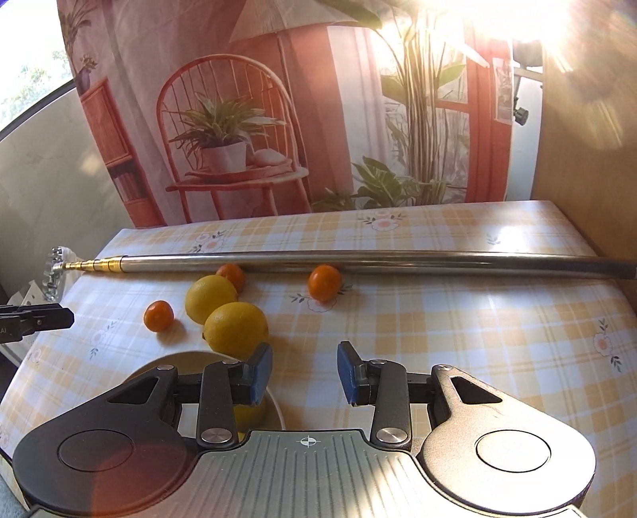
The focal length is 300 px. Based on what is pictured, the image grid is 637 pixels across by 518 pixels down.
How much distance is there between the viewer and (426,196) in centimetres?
65.5

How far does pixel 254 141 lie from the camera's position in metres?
0.69

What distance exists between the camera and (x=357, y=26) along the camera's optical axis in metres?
0.43

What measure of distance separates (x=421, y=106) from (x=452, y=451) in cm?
65.5

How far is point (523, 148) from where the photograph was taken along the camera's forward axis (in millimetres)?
571

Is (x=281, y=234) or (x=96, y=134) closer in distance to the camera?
(x=281, y=234)

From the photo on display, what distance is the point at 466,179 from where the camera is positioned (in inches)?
23.12

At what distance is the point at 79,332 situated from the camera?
0.36 m

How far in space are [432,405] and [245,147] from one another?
75.6cm

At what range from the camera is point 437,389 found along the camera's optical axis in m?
0.08

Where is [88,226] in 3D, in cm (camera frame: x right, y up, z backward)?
(-99.2, 23.6, -108.4)

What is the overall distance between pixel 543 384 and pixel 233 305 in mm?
301

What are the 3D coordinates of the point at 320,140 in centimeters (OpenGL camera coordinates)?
(3.6, 32.6, -65.4)

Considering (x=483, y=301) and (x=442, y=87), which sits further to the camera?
(x=442, y=87)

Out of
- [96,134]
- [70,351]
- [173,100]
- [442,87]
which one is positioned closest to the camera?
[70,351]

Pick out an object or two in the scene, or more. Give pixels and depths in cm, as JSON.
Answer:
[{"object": "cream plate", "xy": [275, 406], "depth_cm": 21.3}]

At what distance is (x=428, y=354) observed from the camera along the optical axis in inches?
9.79

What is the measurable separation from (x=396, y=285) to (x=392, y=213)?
0.536ft
